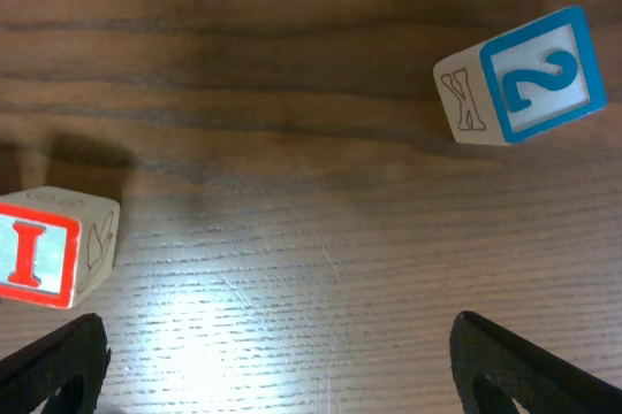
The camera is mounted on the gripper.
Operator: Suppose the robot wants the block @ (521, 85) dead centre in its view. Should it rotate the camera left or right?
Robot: Right
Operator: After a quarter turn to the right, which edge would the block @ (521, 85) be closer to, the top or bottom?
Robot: Bottom
